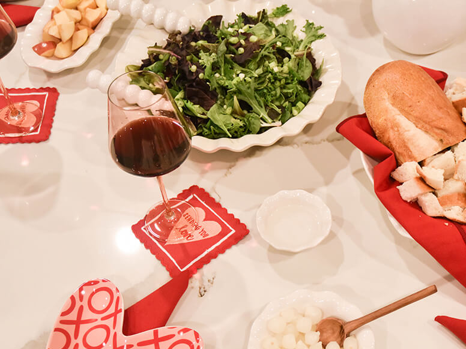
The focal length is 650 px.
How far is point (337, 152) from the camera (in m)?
0.947
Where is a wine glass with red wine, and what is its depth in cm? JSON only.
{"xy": [149, 139], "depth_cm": 73.6}
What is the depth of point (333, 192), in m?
0.908
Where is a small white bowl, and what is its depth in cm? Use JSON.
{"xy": [293, 220], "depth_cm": 86.2}
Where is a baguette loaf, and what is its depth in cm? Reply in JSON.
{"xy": [410, 112], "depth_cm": 85.9}
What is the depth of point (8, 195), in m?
0.898
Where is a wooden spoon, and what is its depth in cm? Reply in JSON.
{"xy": [346, 328], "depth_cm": 74.2}
